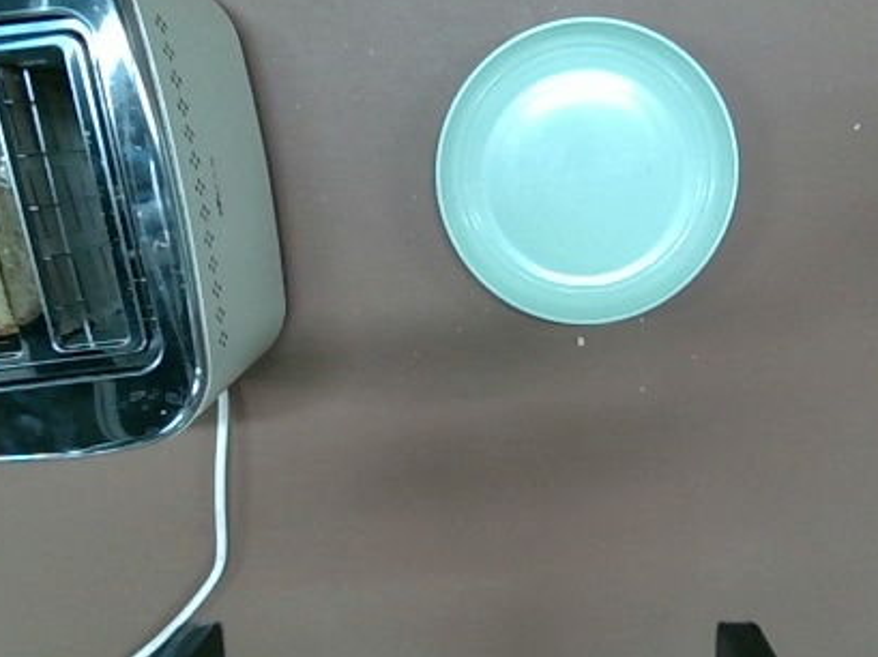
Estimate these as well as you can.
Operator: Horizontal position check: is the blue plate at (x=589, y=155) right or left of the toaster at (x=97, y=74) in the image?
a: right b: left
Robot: a
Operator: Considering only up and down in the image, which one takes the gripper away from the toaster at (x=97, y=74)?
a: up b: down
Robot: b
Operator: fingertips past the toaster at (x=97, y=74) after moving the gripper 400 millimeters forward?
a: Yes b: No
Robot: a
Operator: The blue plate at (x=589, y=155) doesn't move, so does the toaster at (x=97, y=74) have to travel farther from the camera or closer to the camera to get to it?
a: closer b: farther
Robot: b
